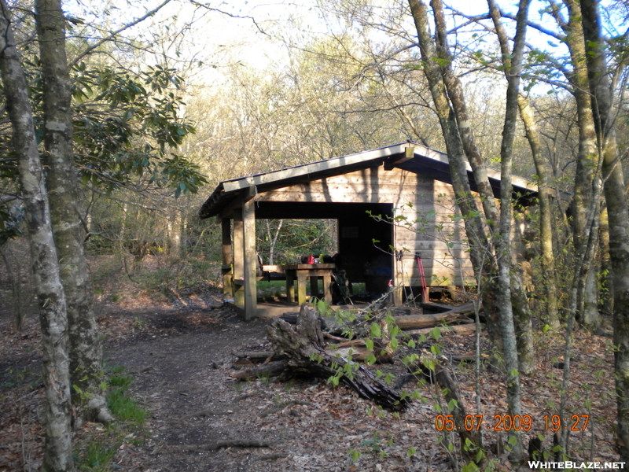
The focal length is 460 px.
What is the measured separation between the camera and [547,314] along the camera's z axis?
24.1 ft

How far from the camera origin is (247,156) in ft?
64.1

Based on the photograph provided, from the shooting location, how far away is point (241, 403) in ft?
18.1

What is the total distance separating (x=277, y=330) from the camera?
6.01 metres

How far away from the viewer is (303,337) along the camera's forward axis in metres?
5.94

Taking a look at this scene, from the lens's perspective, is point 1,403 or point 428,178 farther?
point 428,178

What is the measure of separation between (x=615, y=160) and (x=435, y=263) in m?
7.81

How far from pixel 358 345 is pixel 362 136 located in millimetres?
12940

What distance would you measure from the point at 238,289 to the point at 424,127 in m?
10.4

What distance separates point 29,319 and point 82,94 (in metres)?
7.06

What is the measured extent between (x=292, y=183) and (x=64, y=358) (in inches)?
282

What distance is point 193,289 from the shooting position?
16703 mm

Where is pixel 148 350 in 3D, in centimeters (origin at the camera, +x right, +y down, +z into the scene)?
(-305, 211, 853)

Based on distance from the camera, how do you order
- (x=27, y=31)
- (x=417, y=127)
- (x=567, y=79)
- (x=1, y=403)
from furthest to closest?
(x=417, y=127) > (x=27, y=31) > (x=1, y=403) > (x=567, y=79)

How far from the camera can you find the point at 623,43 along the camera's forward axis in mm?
3416

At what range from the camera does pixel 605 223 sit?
880 centimetres

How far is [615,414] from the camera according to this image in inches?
199

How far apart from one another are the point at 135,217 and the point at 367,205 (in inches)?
297

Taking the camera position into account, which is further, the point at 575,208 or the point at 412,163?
the point at 412,163

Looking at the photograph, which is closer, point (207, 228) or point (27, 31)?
point (27, 31)

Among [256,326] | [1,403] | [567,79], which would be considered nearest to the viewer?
[567,79]

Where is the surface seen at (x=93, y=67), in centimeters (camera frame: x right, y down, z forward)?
(-347, -265, 728)

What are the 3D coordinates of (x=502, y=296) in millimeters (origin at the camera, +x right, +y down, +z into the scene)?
(1458, 472, 3580)
